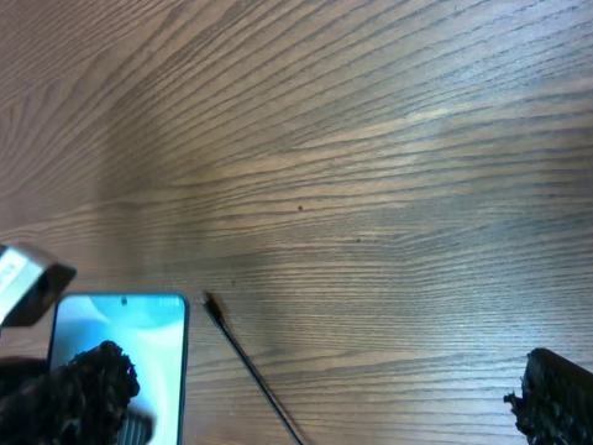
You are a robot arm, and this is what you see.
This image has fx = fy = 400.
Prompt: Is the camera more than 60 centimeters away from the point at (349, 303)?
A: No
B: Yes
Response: A

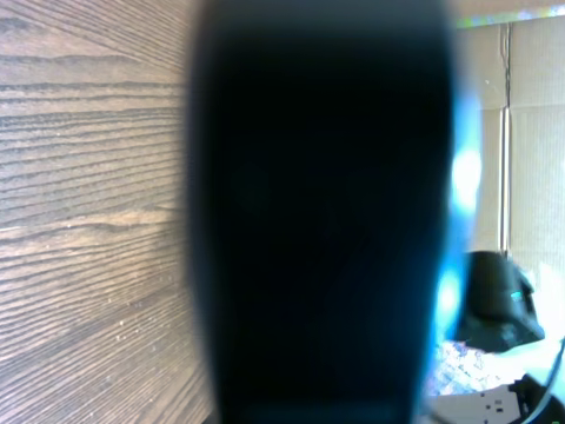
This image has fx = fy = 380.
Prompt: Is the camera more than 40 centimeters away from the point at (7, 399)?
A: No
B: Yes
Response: A

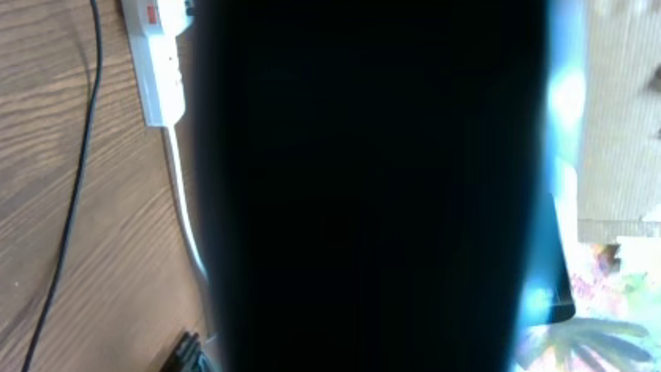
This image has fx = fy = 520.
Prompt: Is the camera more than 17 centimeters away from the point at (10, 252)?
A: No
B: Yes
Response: B

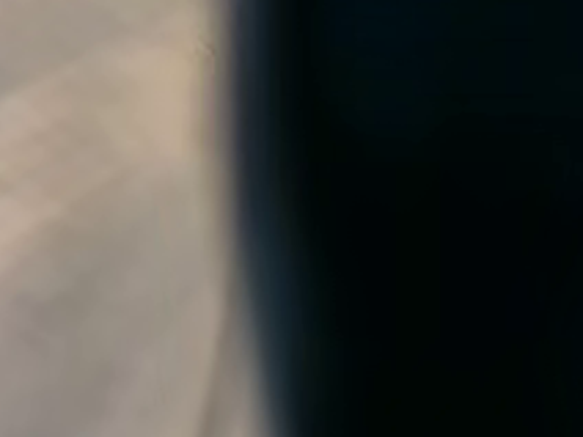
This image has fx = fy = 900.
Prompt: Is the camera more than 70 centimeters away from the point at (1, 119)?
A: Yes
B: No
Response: B

